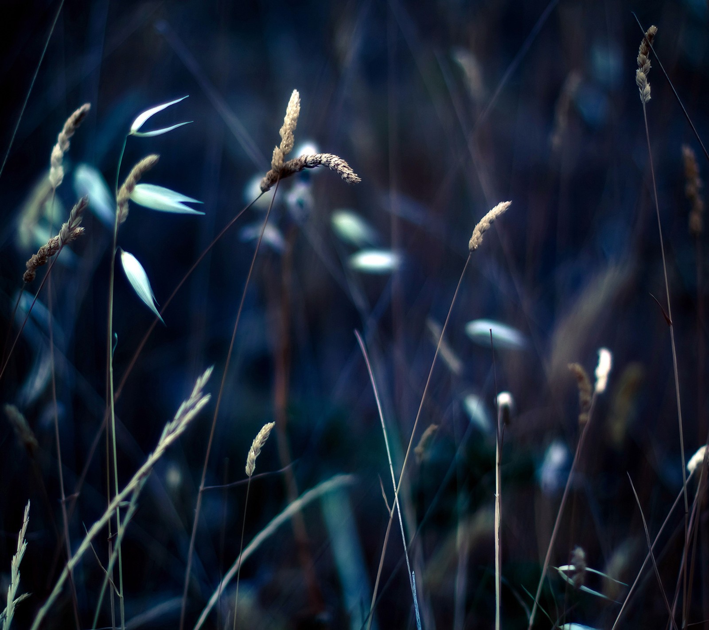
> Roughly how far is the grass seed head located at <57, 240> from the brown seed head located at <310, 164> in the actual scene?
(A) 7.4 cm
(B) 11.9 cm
(A)
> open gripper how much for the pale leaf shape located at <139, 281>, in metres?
0.005 m.
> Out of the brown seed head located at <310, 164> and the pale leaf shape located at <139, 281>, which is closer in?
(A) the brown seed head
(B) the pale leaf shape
(A)
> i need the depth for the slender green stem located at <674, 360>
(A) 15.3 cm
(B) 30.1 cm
(A)
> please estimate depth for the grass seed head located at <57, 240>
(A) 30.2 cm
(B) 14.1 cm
(B)
